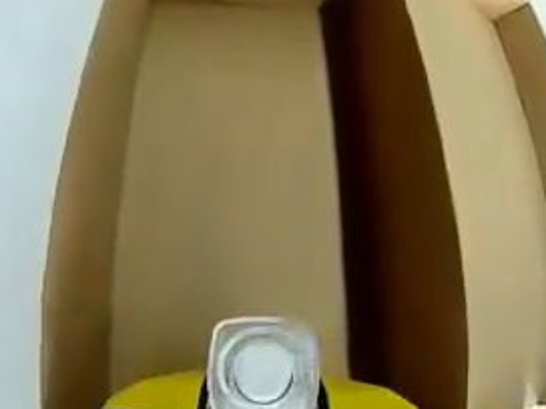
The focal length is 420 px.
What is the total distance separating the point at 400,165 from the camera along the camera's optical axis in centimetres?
20.5

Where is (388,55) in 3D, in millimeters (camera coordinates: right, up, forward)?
(65, 83, 221)

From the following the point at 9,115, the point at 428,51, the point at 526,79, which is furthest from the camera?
the point at 526,79

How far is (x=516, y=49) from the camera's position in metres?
0.29

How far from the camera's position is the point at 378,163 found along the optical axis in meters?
0.23

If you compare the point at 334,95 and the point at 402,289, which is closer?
the point at 402,289

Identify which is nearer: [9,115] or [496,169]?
[496,169]

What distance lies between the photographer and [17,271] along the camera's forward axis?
215 mm

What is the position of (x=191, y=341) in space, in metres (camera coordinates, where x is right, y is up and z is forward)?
(-0.042, -0.073, 0.214)

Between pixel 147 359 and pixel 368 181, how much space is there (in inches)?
6.20

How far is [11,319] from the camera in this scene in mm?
205

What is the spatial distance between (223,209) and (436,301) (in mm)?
128

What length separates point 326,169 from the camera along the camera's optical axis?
257 millimetres

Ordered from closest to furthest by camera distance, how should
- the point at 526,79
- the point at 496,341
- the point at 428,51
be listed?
the point at 496,341
the point at 428,51
the point at 526,79

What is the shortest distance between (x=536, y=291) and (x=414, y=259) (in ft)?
0.29

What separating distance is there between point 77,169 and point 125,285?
0.276ft

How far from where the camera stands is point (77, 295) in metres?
0.16

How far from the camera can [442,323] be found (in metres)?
0.16

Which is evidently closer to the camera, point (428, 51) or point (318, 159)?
point (428, 51)

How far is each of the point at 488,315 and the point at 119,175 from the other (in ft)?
0.66

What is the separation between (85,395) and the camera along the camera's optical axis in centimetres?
15.9

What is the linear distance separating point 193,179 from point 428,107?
13.6 cm

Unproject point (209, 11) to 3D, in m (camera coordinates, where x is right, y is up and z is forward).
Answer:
(-0.047, 0.143, 0.289)
